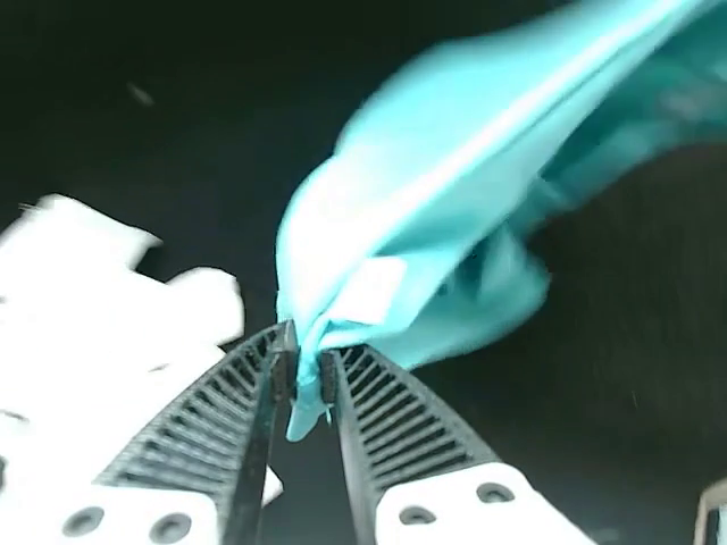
Is the spot at (335, 134) nearer to the point the photo was taken from than the spot at (615, 305)? Nope
Next, the distance between the spot at (698, 446) and the spot at (72, 512). Approximately 34.9 centimetres
I'd like to know the distance between the spot at (366, 478) and the spot at (562, 460). Approximately 27.2 centimetres
The spot at (222, 319) is how far from the camera? Approximately 35.6 centimetres
Which lies at a shorter distance from the camera: the spot at (562, 460) or the spot at (72, 512)? The spot at (72, 512)
